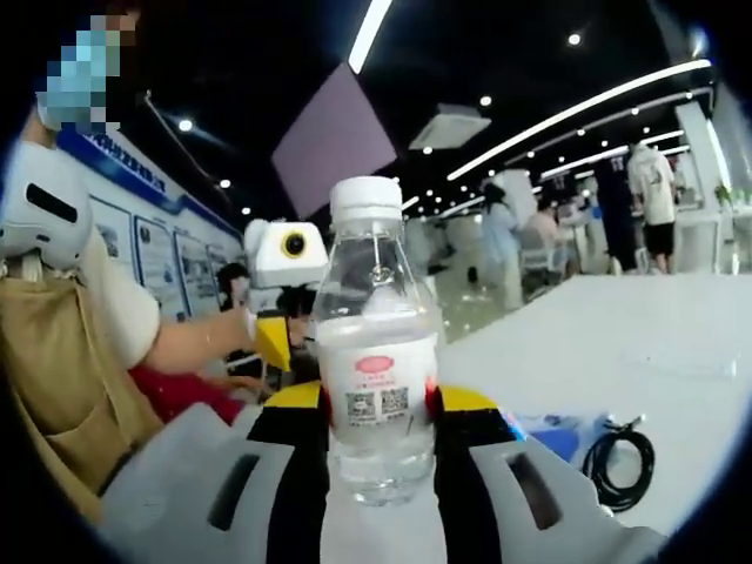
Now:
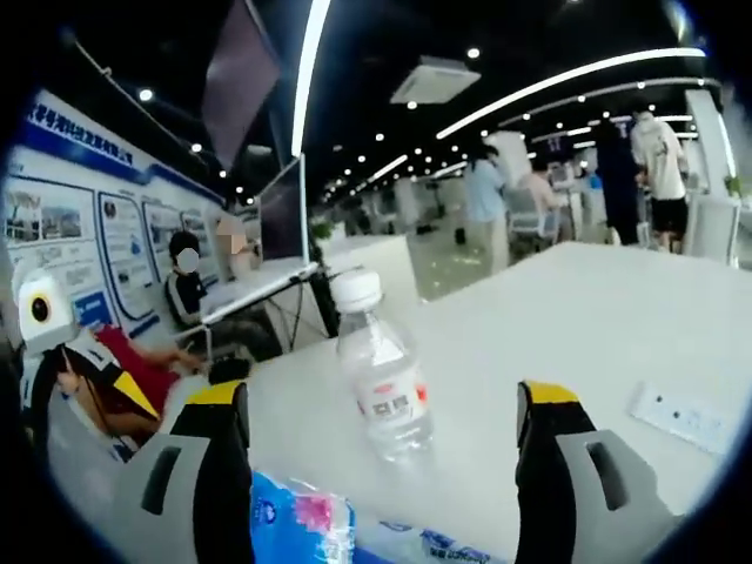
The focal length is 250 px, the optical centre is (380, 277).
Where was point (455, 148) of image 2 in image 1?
[464, 188]
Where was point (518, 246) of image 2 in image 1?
[529, 281]
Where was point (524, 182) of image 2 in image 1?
[532, 222]
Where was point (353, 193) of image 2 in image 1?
hidden
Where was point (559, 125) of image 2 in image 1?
[561, 158]
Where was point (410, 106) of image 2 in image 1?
[426, 151]
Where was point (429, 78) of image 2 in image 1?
[445, 125]
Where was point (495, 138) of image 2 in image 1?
[502, 177]
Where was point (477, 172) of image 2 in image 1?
[492, 215]
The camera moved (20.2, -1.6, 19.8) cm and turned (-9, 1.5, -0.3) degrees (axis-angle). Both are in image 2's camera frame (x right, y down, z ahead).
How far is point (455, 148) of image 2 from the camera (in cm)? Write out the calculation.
Match in image 1: (464, 188)
Lens distortion: too large to triangulate
Depth by eye ≈ 433.8 cm
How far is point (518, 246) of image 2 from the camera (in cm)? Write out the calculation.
Match in image 1: (529, 281)
Lens distortion: too large to triangulate
Depth by eye ≈ 253.4 cm
